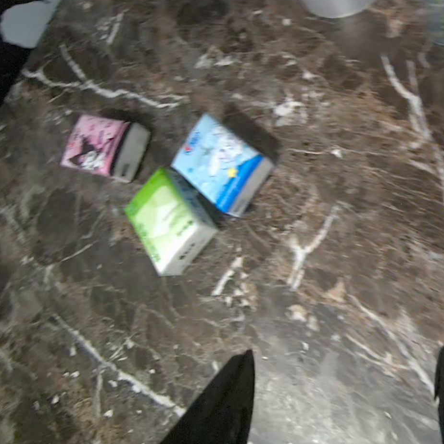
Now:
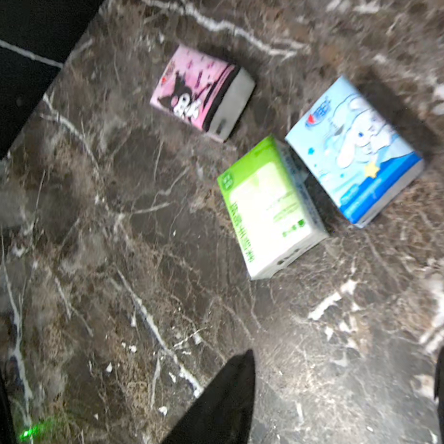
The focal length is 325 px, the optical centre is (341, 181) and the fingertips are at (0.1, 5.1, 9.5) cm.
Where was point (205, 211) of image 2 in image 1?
[122, 241]
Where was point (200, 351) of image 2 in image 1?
[133, 353]
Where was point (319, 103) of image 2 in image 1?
[192, 135]
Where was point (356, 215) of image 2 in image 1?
[226, 206]
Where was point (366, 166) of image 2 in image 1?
[228, 170]
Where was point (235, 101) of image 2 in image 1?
[134, 148]
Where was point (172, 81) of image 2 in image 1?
[79, 143]
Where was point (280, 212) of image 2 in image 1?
[173, 219]
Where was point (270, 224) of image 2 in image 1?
[167, 230]
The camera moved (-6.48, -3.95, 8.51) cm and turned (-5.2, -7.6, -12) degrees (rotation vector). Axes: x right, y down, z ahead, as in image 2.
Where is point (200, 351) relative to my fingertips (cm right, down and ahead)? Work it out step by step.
Match in image 1: (133, 353)
Lens distortion: small
Without the rotation = (133, 353) rotated by (5.2, 7.6, 12) degrees = (171, 269)
Parallax in y = 269 - 351 = -82 px
Pixels from centre = 269 - 181 = 88 px
Depth = (focal length · move down - pixels from centre · move ahead) / parallax = (325 · (-3.95) - 88 · 8.51) / (-82) = (-1283.75 - 748.88) / (-82) = -2032.63 / (-82) = 24.8 cm
Right of the camera ≈ -10.8 cm
Down from the camera ≈ 12.1 cm
From the fingertips = (right, down, depth) - fingertips = (-10.8, 12.1, 24.8) - (0.1, 5.1, 9.5) = (-10.9, 7.0, 15.3) cm
Between the fingers? no
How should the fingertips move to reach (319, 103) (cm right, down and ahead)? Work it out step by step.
Match in image 1: (192, 135)
Lens distortion: small
Without the rotation = (192, 135) rotated by (5.2, 7.6, 12) degrees = (254, 83)
Parallax in x = 254 - 319 = -65 px
Pixels from centre = 254 - 341 = -87 px
Depth = (focal length · move right - pixels from centre · move ahead) / parallax = (325 · (-6.48) - (-87) · 8.51) / (-65) = (-2106 - (-740.37)) / (-65) = -1365.63 / (-65) = 21.0 cm
Right of the camera ≈ -1.4 cm
Down from the camera ≈ -4.8 cm
From the fingertips = (right, down, depth) - fingertips = (-1.4, -4.8, 21.0) - (0.1, 5.1, 9.5) = (-1.5, -9.9, 11.5) cm
Between the fingers? no
